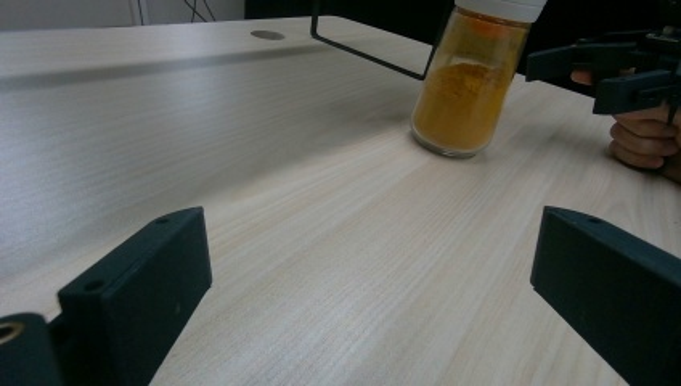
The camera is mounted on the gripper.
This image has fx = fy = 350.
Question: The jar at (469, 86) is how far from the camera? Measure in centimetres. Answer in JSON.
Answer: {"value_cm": 30.8}

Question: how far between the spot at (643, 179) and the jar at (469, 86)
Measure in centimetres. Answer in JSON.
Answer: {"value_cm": 24.4}

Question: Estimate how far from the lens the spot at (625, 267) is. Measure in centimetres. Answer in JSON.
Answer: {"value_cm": 6.7}

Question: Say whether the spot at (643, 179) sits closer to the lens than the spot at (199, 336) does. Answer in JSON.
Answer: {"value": false}

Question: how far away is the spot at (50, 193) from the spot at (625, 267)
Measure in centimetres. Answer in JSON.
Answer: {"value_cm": 27.5}

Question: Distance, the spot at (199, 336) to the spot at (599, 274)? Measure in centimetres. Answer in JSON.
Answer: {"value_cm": 14.8}

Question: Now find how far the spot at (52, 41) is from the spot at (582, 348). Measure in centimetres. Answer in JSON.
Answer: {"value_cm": 59.5}

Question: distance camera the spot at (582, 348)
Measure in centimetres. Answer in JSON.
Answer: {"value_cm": 18.0}

